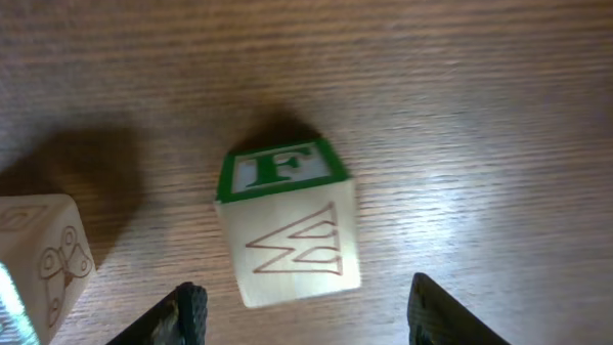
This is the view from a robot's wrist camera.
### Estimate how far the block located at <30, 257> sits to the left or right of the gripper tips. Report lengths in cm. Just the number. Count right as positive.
-6.1

